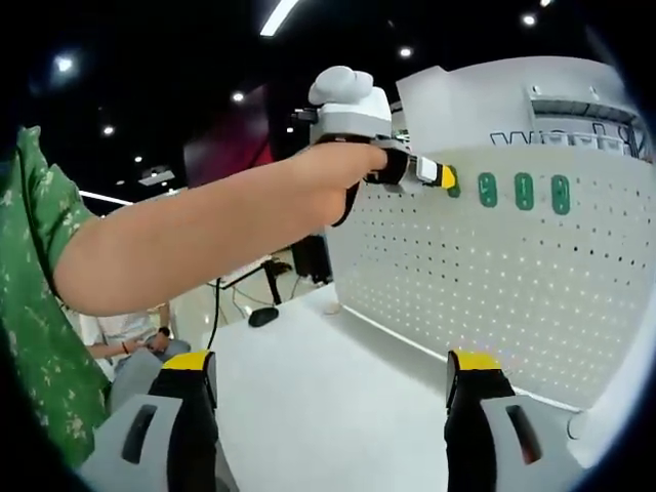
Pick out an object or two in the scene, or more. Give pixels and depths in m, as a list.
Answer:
- white counter (308, 409): 0.302 m

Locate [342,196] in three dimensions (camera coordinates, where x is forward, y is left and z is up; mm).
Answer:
(170, -9, 46)

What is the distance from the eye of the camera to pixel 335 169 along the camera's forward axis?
15.3 cm

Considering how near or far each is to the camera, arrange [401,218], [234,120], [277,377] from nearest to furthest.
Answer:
[401,218] → [277,377] → [234,120]

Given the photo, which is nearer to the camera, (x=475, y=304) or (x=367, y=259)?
(x=475, y=304)

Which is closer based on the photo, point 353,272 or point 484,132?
point 353,272

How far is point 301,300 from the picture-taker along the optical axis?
711 millimetres

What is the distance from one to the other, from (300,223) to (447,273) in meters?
0.260

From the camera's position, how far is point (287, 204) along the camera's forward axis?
0.139 meters

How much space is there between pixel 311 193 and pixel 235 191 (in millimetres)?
52

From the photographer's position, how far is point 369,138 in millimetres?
172

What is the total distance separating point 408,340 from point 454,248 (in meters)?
0.242

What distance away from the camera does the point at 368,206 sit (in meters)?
0.415

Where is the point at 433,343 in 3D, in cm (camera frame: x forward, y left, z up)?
(36.5, -19.9, -17.7)

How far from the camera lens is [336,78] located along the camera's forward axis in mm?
141

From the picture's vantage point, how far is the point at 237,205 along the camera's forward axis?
0.121m

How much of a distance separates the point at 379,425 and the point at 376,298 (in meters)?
0.284

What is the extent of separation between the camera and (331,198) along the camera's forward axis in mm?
161
